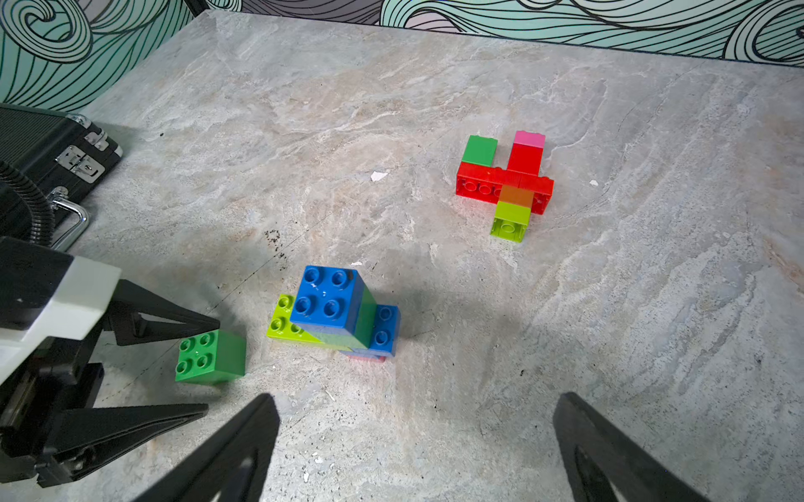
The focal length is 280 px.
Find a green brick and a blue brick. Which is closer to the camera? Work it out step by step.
Green brick: pixel (210, 352), depth ≈ 23.6 cm
Blue brick: pixel (386, 318), depth ≈ 20.9 cm
Compare the depths: 20.9 < 23.6
Answer: blue brick
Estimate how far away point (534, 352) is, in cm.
24.6
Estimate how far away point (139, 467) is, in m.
0.226
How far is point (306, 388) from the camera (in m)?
0.245
